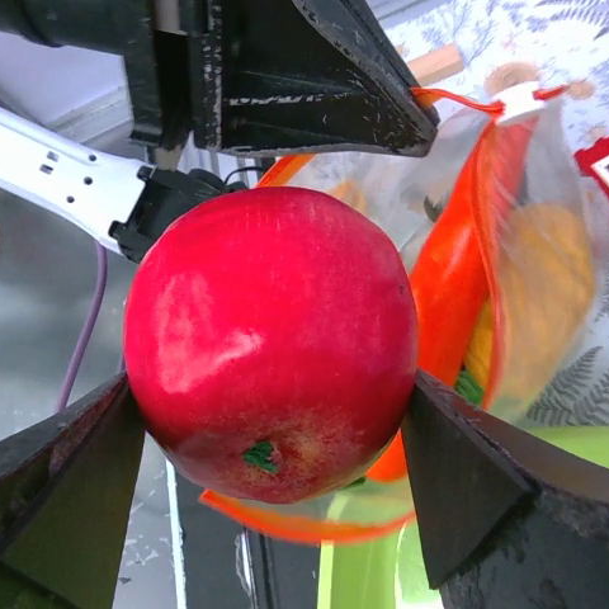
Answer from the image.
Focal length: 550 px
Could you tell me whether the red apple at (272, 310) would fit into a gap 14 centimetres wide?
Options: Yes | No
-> Yes
